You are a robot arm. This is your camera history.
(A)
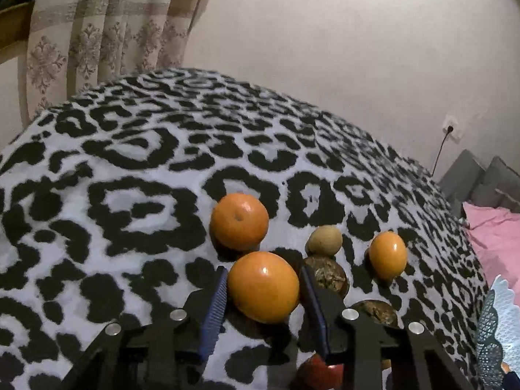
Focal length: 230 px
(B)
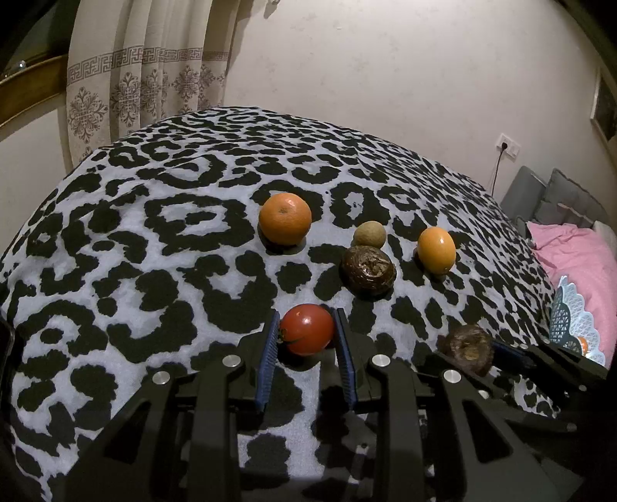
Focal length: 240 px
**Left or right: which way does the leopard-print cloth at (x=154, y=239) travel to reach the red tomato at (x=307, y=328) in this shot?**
Right.

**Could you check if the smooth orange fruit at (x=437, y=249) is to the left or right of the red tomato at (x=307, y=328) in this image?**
Right.

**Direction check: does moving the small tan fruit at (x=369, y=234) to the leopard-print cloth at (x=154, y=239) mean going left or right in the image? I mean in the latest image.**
Left.

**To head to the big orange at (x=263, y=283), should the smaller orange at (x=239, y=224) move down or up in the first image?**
Down.

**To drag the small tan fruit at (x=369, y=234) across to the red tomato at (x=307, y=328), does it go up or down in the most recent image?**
Down.

